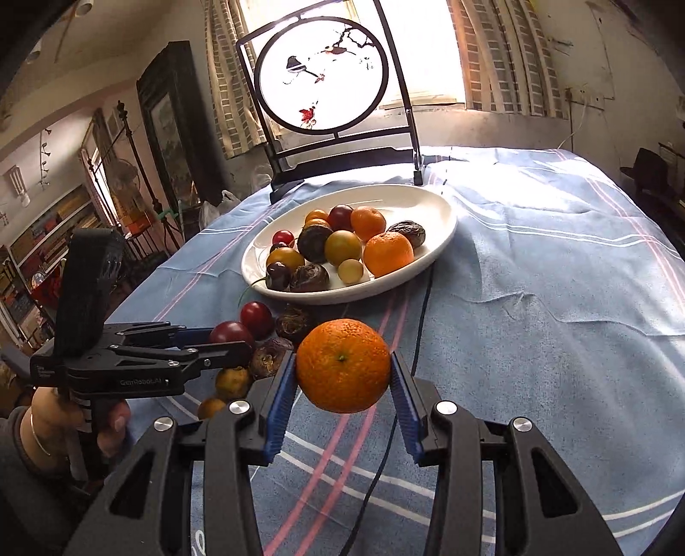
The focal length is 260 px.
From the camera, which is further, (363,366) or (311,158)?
(311,158)

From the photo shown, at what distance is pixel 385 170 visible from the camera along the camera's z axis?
0.579 m

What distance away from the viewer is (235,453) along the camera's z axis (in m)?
0.055

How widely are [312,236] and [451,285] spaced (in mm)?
150

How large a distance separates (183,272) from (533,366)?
19.68 inches

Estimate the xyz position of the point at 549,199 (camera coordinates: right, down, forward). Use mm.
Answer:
(323, -146, 303)

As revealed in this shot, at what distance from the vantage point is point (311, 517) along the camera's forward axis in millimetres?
101

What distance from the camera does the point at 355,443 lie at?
0.136m

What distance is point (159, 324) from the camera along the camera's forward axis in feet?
0.650

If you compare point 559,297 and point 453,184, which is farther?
point 453,184

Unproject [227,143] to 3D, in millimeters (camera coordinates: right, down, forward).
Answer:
(-597, -754, 1094)

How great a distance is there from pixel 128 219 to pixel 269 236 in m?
3.008

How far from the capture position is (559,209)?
0.274m

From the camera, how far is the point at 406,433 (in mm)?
78

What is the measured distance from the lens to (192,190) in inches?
58.34

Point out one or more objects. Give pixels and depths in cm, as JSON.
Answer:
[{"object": "black stand", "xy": [323, 73], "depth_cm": 42.0}, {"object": "orange mandarin", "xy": [343, 366], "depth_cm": 10.7}]

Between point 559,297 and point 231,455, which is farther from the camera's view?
point 559,297

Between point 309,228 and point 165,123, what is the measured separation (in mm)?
1863
